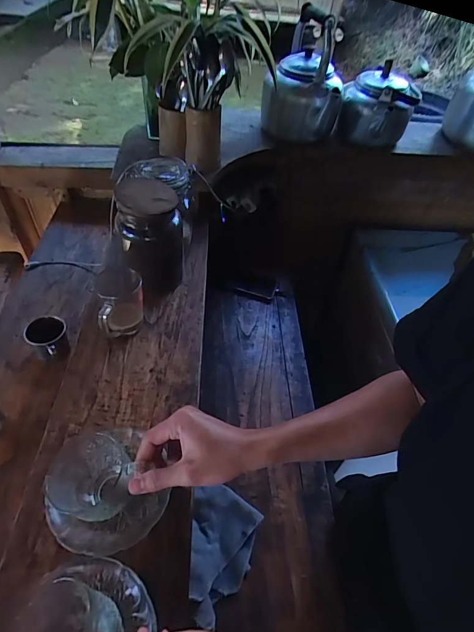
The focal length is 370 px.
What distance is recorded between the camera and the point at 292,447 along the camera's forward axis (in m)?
0.403

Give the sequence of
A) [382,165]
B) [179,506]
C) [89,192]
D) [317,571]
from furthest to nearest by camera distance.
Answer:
[89,192] → [382,165] → [317,571] → [179,506]

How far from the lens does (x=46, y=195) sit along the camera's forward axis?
107.7cm

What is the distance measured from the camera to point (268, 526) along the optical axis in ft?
1.807

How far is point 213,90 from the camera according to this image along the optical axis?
654mm

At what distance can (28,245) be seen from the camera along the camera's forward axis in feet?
3.816

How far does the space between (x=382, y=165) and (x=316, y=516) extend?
869 millimetres

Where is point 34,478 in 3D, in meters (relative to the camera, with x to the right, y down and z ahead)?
(-0.239, 0.192, 0.436)

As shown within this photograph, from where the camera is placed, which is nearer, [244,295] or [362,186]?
[244,295]

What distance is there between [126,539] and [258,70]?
3.084 ft

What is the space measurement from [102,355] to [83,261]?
17.93 inches

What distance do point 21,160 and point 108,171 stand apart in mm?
233

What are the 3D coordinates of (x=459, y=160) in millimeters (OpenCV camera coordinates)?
(632, -441, 1035)

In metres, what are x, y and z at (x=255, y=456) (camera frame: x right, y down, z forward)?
(0.020, 0.149, 0.388)

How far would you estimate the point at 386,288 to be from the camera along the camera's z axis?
3.270 feet

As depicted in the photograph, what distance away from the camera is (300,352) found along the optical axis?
779mm

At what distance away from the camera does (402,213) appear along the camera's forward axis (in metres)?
1.157

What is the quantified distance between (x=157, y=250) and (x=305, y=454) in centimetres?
38.3

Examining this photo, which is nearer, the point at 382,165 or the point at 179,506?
the point at 179,506

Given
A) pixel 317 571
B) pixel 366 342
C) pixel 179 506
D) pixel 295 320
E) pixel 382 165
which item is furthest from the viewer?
pixel 366 342

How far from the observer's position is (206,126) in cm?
72.5

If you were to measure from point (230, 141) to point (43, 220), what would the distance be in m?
0.639
